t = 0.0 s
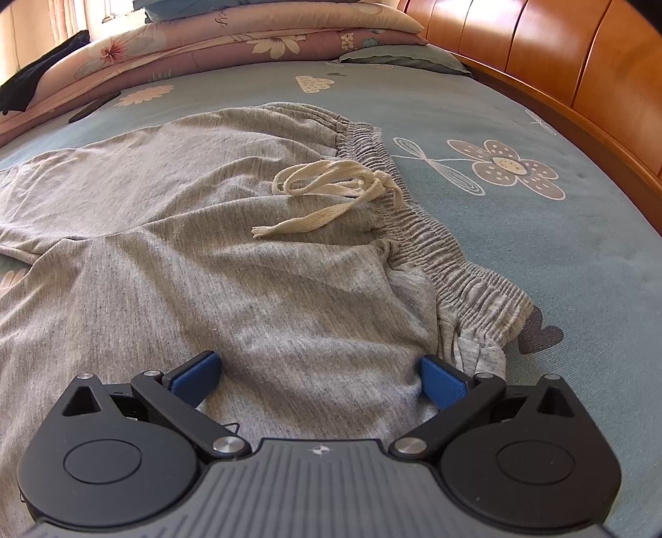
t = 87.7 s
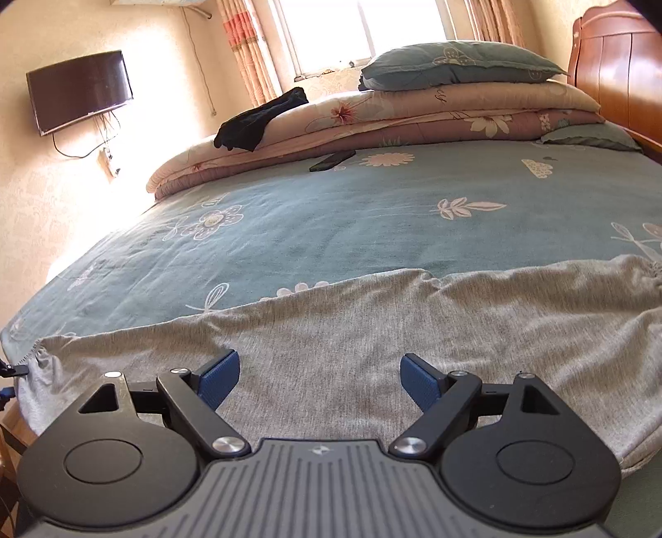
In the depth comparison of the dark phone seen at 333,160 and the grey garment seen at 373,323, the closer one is the grey garment.
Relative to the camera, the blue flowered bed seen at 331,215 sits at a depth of twenty-one inches.
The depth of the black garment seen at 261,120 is thirty-eight inches.
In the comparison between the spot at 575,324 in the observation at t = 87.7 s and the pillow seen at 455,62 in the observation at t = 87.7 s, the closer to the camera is the spot at 575,324 in the observation at t = 87.7 s.
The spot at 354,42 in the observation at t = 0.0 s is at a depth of twenty-seven inches.
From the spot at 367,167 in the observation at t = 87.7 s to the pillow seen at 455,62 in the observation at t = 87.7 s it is eighteen inches.
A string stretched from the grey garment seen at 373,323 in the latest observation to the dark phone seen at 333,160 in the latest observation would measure twenty-eight inches.
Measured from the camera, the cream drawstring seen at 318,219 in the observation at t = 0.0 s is seven inches away.
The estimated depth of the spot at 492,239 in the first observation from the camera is eight inches.
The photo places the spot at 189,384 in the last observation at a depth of four inches.
